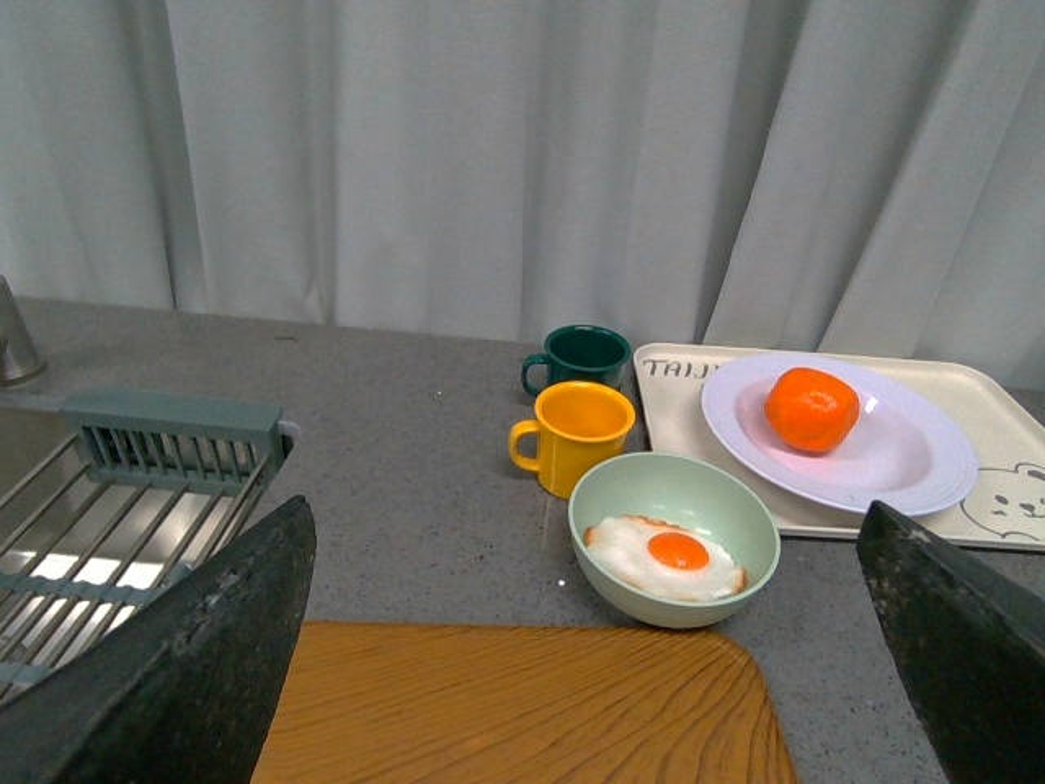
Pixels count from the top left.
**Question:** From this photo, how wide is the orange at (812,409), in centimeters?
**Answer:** Something like 7.3 centimeters.

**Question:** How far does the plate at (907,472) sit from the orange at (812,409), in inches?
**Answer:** They're about 4.2 inches apart.

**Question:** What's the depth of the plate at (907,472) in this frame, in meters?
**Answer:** 0.558 meters.

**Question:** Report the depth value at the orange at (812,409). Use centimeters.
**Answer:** The depth is 54.1 centimeters.

